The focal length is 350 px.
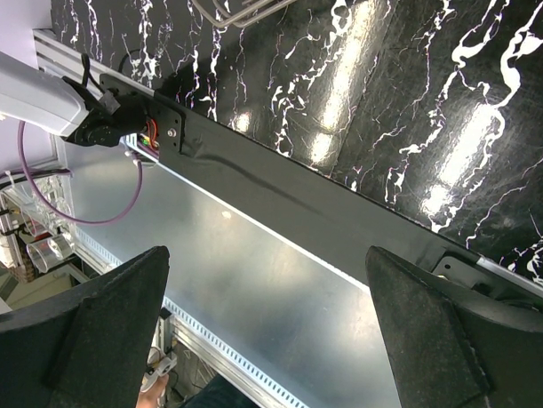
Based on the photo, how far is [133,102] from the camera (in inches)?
21.76

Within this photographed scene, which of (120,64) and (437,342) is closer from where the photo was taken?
(437,342)

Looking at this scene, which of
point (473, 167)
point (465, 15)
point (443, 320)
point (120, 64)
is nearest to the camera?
point (443, 320)

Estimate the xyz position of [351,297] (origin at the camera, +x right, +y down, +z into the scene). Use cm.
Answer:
(11.6, 13.5, 50.1)

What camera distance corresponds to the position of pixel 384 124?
0.385 metres

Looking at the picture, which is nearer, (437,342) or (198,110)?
(437,342)

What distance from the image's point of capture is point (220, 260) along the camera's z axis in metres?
0.632

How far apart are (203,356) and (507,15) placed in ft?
2.653

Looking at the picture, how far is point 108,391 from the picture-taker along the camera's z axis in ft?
0.309

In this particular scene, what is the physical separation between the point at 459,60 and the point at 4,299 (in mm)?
3149

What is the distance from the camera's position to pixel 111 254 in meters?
0.863

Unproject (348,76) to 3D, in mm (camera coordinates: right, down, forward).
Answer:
(85, -141, 386)

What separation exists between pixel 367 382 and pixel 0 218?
1266 millimetres

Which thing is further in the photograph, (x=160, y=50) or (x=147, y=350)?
(x=160, y=50)

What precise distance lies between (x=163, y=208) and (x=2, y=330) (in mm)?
624

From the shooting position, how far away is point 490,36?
30.7 cm

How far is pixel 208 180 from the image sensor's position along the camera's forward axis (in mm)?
567

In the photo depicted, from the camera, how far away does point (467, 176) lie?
0.360 meters

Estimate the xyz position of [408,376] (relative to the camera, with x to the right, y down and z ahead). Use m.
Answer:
(0.042, 0.053, 0.105)

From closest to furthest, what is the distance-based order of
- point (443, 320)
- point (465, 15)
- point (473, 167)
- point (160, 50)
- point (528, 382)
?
point (528, 382) → point (443, 320) → point (465, 15) → point (473, 167) → point (160, 50)

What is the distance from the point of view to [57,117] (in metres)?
0.413

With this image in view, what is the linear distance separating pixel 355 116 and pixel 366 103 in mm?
20

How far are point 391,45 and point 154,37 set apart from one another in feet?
1.148
